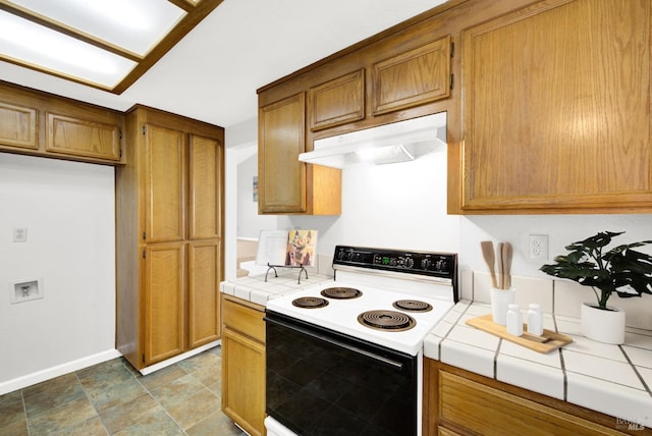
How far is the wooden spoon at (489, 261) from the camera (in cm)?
122.4
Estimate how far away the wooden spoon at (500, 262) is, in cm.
117.5
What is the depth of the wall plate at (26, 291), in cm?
228.9
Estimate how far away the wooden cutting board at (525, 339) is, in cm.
98.1
